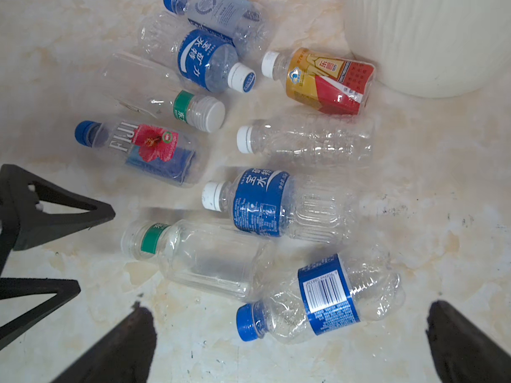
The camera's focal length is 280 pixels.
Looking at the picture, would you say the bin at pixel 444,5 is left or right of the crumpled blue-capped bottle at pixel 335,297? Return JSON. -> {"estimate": "right"}
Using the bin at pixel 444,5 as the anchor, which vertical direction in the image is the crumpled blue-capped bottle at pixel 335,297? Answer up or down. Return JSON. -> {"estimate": "down"}
